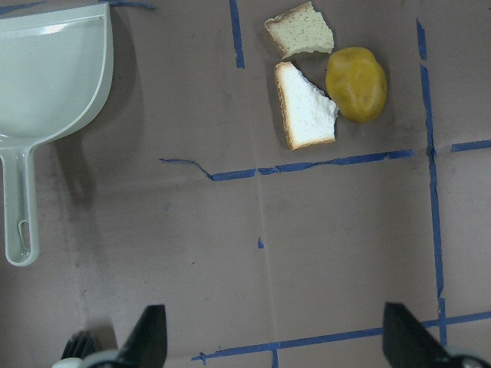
Which way, left or right, is the correct direction to pan the camera to centre the white dustpan?
[a] left
[b] right
=> a
If the white dustpan slid a bit rightward in the camera's view, would the room between it and the gripper become larger or smaller?
[a] smaller
[b] larger
=> a
